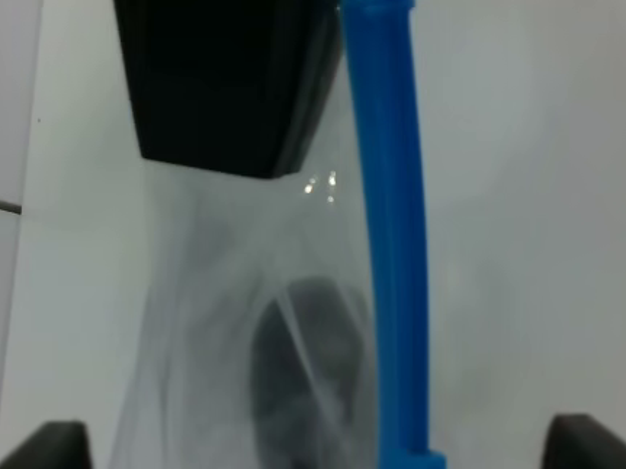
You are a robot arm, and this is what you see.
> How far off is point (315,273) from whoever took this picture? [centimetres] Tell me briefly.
The z-distance from the camera to point (315,273) is 26.3 centimetres.
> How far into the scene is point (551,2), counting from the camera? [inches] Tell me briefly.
Seen from the camera, point (551,2) lies at a depth of 8.7 inches.
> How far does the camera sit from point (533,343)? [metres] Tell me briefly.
Point (533,343) is at a depth of 0.210 metres.
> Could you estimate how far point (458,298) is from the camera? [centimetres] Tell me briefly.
From the lens, point (458,298) is about 22.5 centimetres away.
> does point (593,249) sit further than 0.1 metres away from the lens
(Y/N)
Y.
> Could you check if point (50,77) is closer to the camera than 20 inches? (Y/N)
Y.
